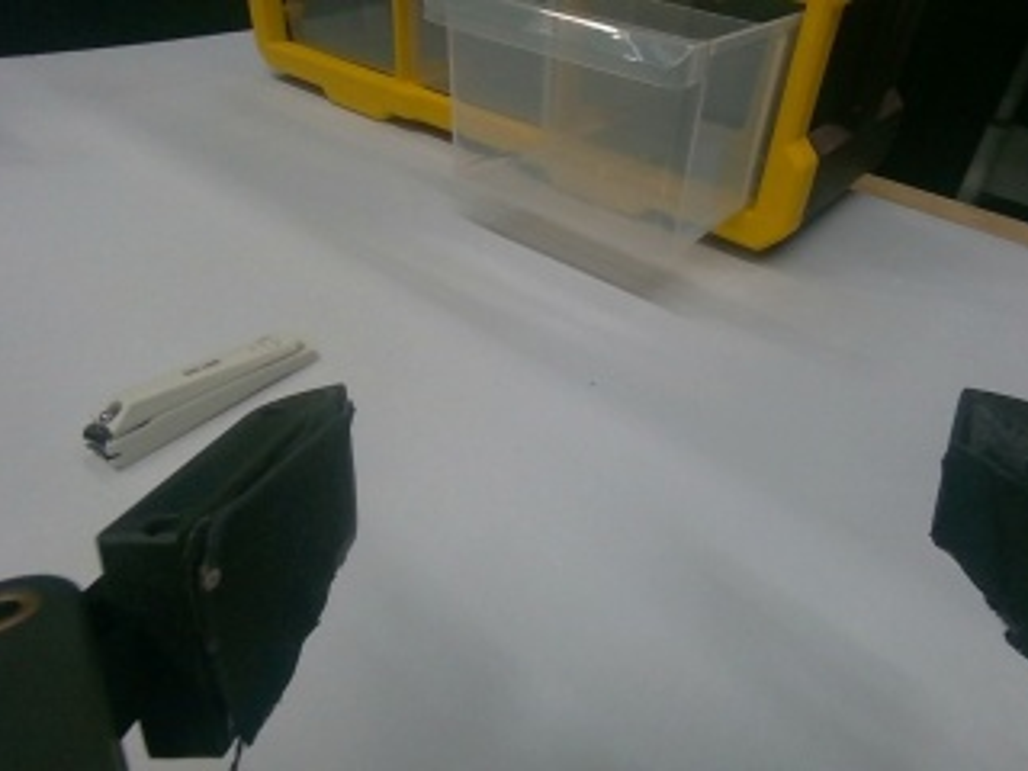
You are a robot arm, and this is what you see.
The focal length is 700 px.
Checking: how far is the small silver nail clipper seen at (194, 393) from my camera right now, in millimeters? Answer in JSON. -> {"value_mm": 209}
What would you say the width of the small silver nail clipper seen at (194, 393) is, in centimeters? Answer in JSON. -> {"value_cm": 1.5}
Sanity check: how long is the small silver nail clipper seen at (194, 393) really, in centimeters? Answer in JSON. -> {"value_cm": 6.8}
